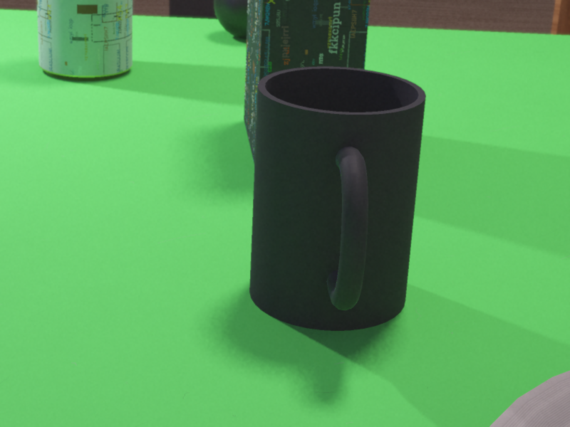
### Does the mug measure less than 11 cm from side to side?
Yes

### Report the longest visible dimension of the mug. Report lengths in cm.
Roughly 11.5 cm at its longest.

